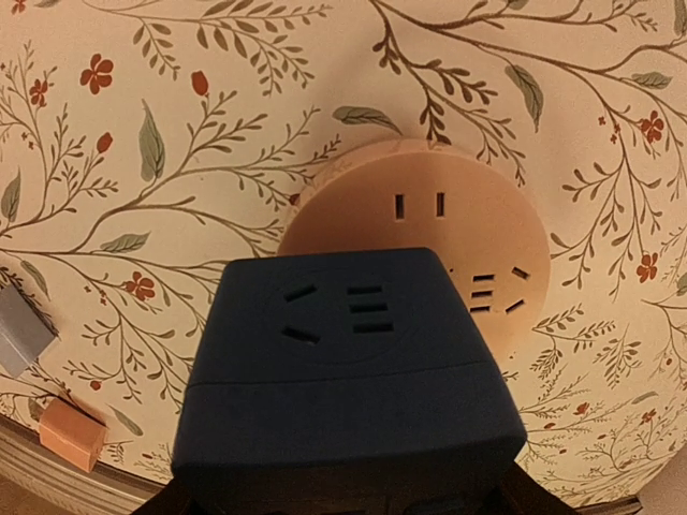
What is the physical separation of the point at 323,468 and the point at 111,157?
142mm

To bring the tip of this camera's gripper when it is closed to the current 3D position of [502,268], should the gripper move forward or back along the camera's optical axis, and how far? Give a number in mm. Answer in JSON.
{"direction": "forward", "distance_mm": 24}

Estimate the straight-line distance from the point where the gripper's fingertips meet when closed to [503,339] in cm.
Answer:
7.1

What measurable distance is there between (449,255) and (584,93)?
9.3cm

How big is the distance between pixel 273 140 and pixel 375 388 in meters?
0.099

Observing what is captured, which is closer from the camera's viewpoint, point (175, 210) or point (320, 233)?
point (320, 233)

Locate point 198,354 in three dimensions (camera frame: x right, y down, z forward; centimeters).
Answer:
(-2.9, 2.0, 6.7)

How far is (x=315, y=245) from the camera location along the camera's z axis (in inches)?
4.58

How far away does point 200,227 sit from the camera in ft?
0.461

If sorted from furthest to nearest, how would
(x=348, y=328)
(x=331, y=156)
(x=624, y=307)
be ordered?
1. (x=624, y=307)
2. (x=331, y=156)
3. (x=348, y=328)

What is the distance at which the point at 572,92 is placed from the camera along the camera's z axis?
118 mm

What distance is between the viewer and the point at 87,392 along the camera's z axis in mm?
182

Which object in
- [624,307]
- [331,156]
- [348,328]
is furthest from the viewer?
[624,307]

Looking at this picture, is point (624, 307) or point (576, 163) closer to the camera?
point (576, 163)

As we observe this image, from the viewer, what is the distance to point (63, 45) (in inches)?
4.13

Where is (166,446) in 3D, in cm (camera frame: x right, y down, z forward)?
(-11.8, 12.7, 20.1)

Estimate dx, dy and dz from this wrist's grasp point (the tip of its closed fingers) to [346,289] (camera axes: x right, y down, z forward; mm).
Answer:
(-1, -45, -11)

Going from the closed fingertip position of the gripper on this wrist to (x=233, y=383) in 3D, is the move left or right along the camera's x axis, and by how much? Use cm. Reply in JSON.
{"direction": "left", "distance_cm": 2.1}

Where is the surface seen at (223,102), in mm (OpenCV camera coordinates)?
(-44, -56, 121)

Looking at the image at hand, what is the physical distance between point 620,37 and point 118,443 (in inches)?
14.70

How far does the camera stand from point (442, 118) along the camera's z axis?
12.4 cm

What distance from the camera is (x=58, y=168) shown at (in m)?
0.127

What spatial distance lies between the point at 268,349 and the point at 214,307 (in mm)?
20

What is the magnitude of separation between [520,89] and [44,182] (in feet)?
0.686

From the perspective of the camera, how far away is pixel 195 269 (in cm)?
14.8

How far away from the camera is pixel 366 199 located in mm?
111
